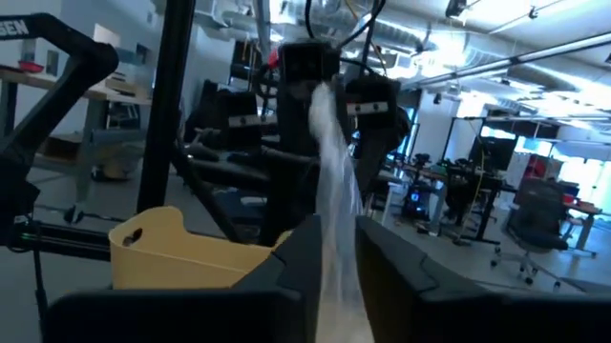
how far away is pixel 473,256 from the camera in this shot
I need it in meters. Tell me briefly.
3.81 m.
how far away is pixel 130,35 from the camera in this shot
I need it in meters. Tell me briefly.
4.33 m.
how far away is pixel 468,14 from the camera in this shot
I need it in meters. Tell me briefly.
4.04 m.
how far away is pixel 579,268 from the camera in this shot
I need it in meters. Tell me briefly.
3.84 m.
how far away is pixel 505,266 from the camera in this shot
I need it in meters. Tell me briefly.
3.70 m.
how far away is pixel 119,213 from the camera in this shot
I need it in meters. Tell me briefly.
2.57 m.
